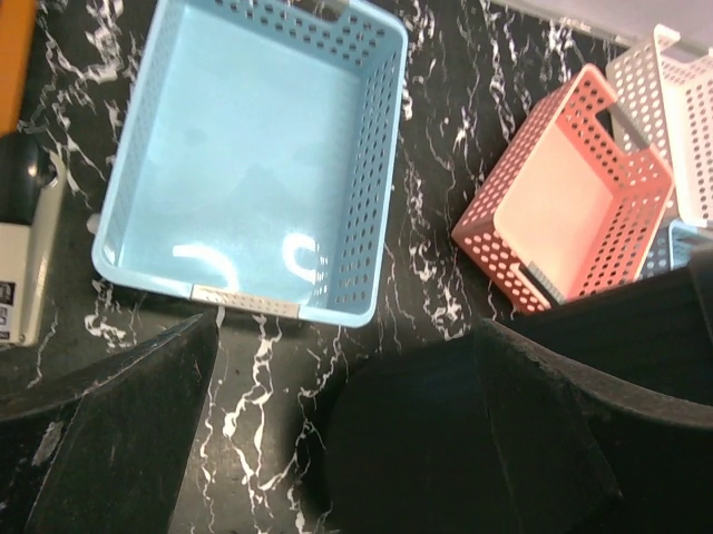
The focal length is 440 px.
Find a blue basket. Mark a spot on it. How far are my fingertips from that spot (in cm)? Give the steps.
Where the fingertips would meet: pixel (343, 325), depth ≈ 14.9 cm
Blue basket: pixel (246, 203), depth ≈ 40.8 cm
Ahead = object depth - fingertip depth = 40.8 - 14.9 = 25.9 cm
Right of the fingertips ≈ -9.3 cm
Down from the fingertips ≈ -8.2 cm
Distance = √(ahead² + right² + down²) = √(25.9² + (-9.3)² + (-8.2)²) = 28.7 cm
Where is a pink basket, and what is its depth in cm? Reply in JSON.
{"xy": [560, 223], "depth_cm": 59.3}
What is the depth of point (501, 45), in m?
0.596
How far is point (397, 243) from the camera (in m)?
0.476
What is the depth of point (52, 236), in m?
0.334
